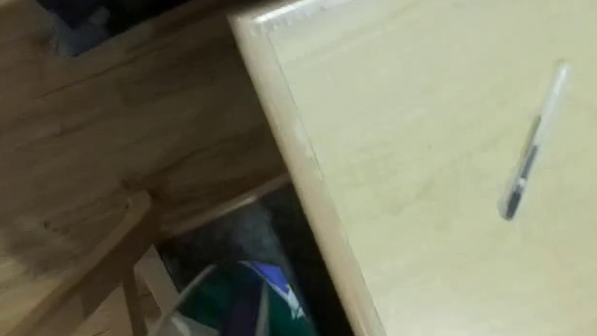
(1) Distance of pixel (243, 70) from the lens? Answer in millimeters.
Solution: 1414 mm
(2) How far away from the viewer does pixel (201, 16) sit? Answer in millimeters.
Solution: 1401 mm
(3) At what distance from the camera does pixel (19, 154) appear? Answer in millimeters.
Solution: 1408 mm
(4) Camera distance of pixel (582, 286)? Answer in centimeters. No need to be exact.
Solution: 63 cm
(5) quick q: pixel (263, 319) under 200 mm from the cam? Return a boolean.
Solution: True
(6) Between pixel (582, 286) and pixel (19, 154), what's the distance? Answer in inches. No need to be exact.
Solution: 44 in
